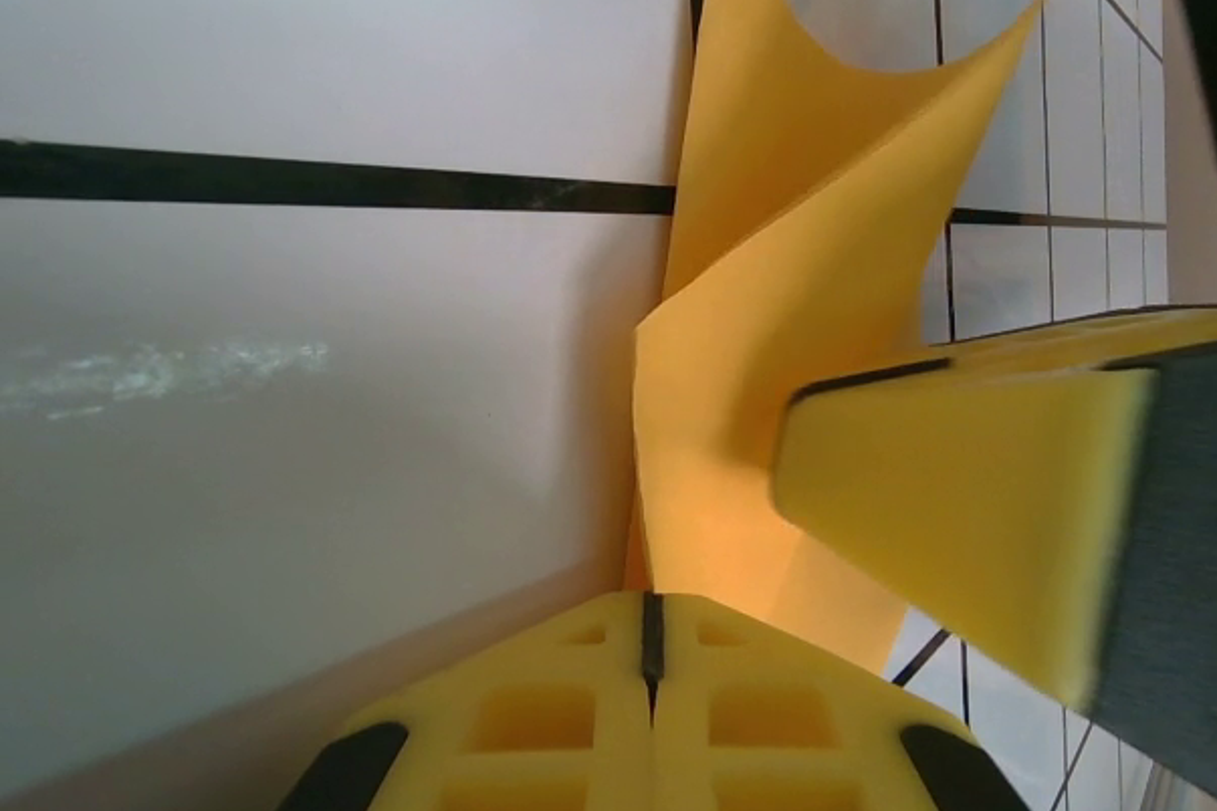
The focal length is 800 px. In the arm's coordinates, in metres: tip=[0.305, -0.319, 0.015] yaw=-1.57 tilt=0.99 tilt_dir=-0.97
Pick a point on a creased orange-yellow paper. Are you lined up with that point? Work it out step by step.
Creased orange-yellow paper: pixel (810, 218)
Going straight down, the gripper lands at: (599, 620)
Offset right in the image ≈ 0.026 m
Offset up in the image ≈ 0.052 m
Image right, in the arm's axes = (cos(yaw), sin(yaw)) = (cos(-1.57), sin(-1.57)) = (0.001, -1.000)
Image up, in the arm's axes = (-sin(yaw), cos(yaw)) = (1.000, 0.001)
Move = offset right × image right + offset up × image up = 0.026 × (0.001, -1.000) + 0.052 × (1.000, 0.001) = (0.052, -0.026) m
Target = tip + move = (0.305, -0.319) + (0.052, -0.026) = (0.357, -0.345) m
Length of the move = √(0.052² + (-0.026)²) = 0.058 m
Lined up (within 0.02 m)? 0.058 ≥ 0.02, so no
